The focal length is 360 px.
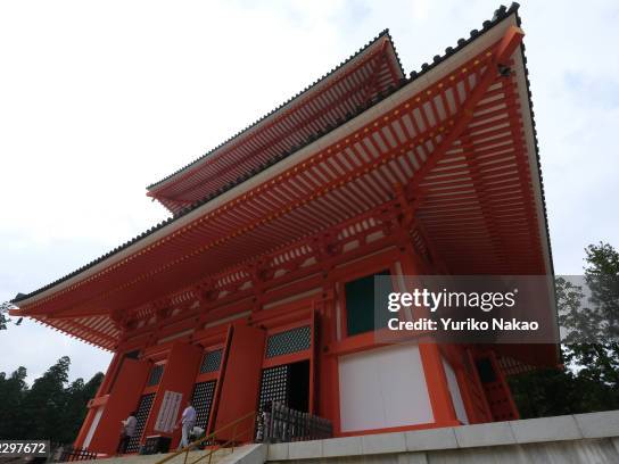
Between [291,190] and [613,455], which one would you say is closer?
[613,455]

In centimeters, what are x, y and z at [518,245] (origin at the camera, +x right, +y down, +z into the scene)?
(438, 27, 759)

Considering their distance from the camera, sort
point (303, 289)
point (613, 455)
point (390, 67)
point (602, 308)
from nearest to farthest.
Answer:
point (613, 455), point (303, 289), point (390, 67), point (602, 308)

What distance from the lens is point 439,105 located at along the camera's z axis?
5.48 m

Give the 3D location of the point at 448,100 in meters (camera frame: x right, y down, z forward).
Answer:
(2.07, -1.96, 5.39)

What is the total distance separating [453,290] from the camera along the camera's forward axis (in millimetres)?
9610

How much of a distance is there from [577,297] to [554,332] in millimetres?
15629

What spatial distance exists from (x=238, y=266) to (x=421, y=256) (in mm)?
4537

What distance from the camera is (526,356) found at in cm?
1127

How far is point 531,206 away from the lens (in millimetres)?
6553

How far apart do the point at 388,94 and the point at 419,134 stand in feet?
2.83

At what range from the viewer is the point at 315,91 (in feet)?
44.4

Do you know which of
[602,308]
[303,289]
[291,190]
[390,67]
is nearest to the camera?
[291,190]

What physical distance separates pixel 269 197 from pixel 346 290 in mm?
2582

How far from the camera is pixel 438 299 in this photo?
8.31 metres

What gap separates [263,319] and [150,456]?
3.29m

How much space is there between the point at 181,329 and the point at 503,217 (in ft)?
28.5

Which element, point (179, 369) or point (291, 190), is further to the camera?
point (179, 369)

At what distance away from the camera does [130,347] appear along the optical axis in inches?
449

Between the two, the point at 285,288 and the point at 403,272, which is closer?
the point at 403,272

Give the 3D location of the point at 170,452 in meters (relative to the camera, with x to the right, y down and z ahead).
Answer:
(-2.84, 4.48, 7.40)

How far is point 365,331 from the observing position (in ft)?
22.6

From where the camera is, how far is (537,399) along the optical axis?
20391 mm
